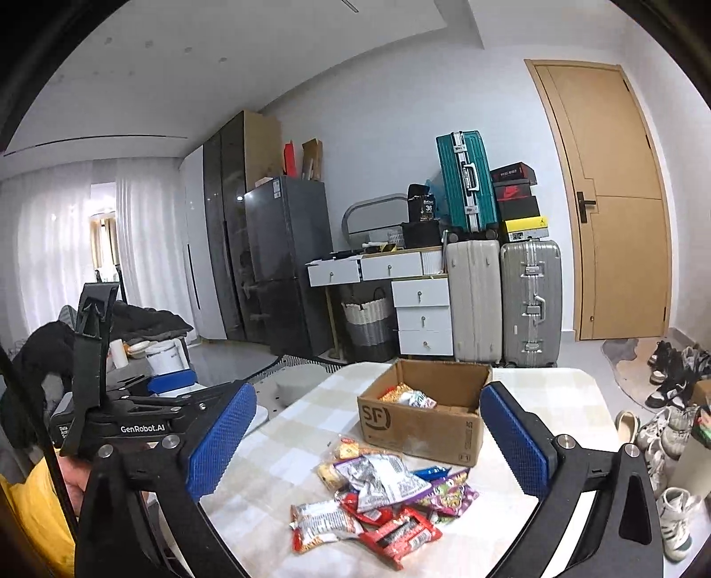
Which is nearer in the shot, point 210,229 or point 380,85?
point 380,85

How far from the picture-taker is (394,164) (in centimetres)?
214.9

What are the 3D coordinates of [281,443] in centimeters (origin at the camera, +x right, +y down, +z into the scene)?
(-18.3, 29.1, 51.0)

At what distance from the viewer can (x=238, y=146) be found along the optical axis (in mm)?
2278

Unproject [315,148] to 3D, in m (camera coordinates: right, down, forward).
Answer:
(-0.517, -1.581, 2.362)

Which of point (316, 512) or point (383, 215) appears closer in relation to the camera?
point (316, 512)

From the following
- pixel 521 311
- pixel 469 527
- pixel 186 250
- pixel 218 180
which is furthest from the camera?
pixel 186 250

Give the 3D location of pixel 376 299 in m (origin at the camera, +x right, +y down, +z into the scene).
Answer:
(0.074, -0.063, 2.316)

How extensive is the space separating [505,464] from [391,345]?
1.98 m

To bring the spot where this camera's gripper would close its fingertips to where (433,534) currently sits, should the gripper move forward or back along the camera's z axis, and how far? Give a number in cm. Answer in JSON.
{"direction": "forward", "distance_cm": 12.1}

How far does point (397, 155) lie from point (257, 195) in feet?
4.40

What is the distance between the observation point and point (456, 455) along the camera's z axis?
15.31 inches

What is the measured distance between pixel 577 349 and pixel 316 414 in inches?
83.34

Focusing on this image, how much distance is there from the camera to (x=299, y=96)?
2.37 m

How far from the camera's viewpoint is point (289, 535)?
279mm

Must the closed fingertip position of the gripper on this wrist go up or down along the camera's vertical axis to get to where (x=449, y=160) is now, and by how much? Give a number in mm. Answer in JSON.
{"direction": "up", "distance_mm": 1076}

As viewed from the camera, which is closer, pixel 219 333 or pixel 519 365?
pixel 519 365

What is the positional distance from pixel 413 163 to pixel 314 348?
1884mm

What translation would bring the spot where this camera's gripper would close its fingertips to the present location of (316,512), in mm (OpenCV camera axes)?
(-68, 234, 152)

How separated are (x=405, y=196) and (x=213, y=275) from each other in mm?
2429

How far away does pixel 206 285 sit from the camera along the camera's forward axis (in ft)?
10.06

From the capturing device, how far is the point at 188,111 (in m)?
1.95

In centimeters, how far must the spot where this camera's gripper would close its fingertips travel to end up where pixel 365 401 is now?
36.1

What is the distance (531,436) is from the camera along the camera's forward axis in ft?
0.22

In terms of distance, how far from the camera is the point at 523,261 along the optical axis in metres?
1.52

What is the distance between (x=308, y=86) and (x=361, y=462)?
342.2 centimetres

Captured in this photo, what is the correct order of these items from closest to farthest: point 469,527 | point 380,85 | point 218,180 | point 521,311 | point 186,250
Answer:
point 469,527 < point 521,311 < point 380,85 < point 218,180 < point 186,250
